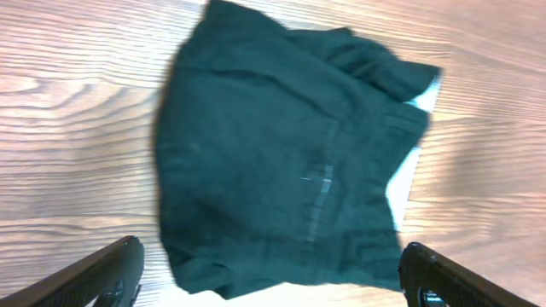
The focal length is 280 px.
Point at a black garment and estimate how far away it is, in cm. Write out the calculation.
Position in the image: (291, 131)
Edges: (263, 287), (310, 30)
Apparent size = √((310 − 263)² + (287 − 30)²) = 261 px
True size ≈ 28.3 cm
Distance from the camera = focal length × true size / apparent size = 280 × 28.3 / 261 = 30.4 cm
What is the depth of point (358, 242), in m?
0.291
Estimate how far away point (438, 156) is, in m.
0.398
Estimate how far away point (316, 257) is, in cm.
27.7
